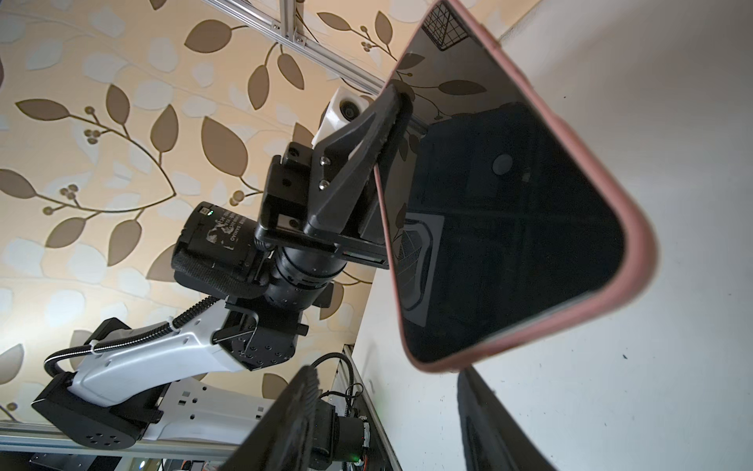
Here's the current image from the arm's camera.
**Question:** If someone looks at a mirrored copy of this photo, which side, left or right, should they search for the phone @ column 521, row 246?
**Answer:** left

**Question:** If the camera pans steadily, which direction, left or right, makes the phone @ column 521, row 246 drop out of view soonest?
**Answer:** left

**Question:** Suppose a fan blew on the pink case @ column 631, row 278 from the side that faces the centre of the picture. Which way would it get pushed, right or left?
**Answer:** right

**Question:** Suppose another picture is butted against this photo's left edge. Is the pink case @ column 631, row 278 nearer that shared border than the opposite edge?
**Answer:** no

